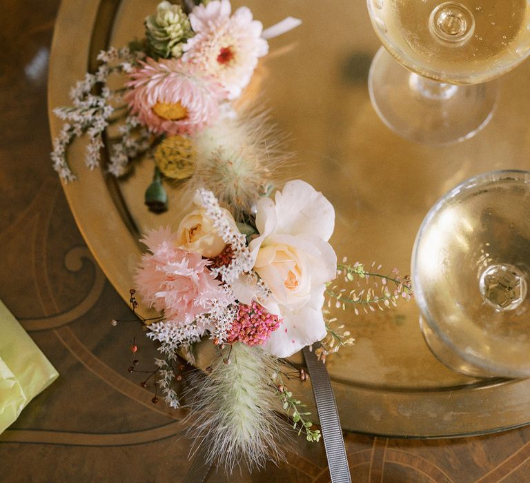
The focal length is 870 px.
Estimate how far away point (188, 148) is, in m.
0.43
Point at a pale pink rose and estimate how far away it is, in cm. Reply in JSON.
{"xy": [292, 264], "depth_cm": 36.2}
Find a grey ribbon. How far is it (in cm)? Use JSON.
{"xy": [328, 419], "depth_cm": 40.5}
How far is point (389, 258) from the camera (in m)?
0.43
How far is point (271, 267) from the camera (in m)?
0.36
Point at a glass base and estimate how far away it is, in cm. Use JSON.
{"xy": [428, 103], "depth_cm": 44.6}
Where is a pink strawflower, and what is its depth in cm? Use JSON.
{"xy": [175, 95], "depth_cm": 40.7}
